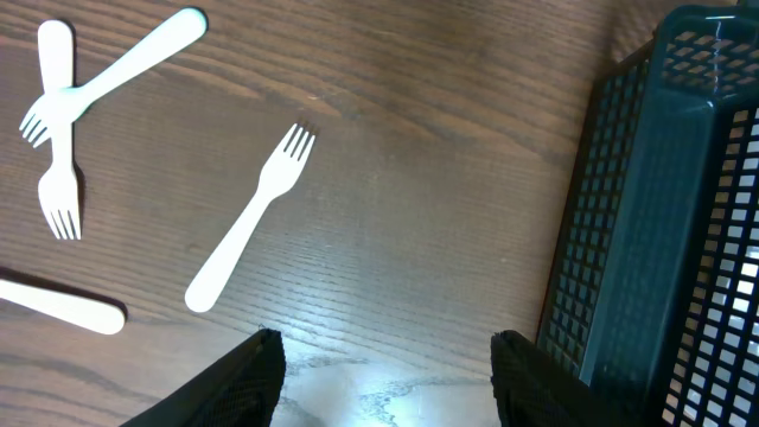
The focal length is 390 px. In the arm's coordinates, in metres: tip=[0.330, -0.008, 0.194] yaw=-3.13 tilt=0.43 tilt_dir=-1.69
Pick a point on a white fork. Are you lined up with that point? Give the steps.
White fork: at (282, 167)
Where the gripper would land: (364, 249)
Error right in the picture ≈ -0.062 m
Error up in the picture ≈ 0.062 m
Picture right, in the arm's axes = (cos(yaw), sin(yaw)) = (cos(-3.13), sin(-3.13)) = (-1.000, -0.012)
Picture up, in the arm's axes = (-sin(yaw), cos(yaw)) = (0.012, -1.000)
Move = error right × picture right + error up × picture up = -0.062 × (-1.000, -0.012) + 0.062 × (0.012, -1.000) = (0.063, -0.061) m
New position = tip + move = (0.330, -0.008) + (0.063, -0.061) = (0.393, -0.069) m
Distance to move = √(0.063² + (-0.061)²) = 0.088 m
Lined up (within 0.02 m)? 0.088 ≥ 0.02, so no
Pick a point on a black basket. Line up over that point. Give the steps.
Black basket: at (649, 322)
Where the gripper would land: (364, 249)
Error right in the picture ≈ 0.230 m
Error up in the picture ≈ -0.058 m
Picture right, in the arm's axes = (cos(yaw), sin(yaw)) = (cos(-3.13), sin(-3.13)) = (-1.000, -0.012)
Picture up, in the arm's axes = (-sin(yaw), cos(yaw)) = (0.012, -1.000)
Move = error right × picture right + error up × picture up = 0.230 × (-1.000, -0.012) + (-0.058) × (0.012, -1.000) = (-0.231, 0.055) m
New position = tip + move = (0.330, -0.008) + (-0.231, 0.055) = (0.099, 0.047) m
Distance to move = √((-0.231)² + 0.055²) = 0.237 m
Lined up before moving (within 0.02 m)? 0.237 ≥ 0.02, so no
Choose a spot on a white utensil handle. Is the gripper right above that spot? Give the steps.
White utensil handle: at (209, 282)
Where the gripper would land: (364, 249)
Error right in the picture ≈ -0.118 m
Error up in the picture ≈ -0.026 m
Picture right, in the arm's axes = (cos(yaw), sin(yaw)) = (cos(-3.13), sin(-3.13)) = (-1.000, -0.012)
Picture up, in the arm's axes = (-sin(yaw), cos(yaw)) = (0.012, -1.000)
Move = error right × picture right + error up × picture up = -0.118 × (-1.000, -0.012) + (-0.026) × (0.012, -1.000) = (0.118, 0.027) m
New position = tip + move = (0.330, -0.008) + (0.118, 0.027) = (0.448, 0.019) m
Distance to move = √(0.118² + 0.027²) = 0.121 m
Lined up (within 0.02 m)? 0.121 ≥ 0.02, so no
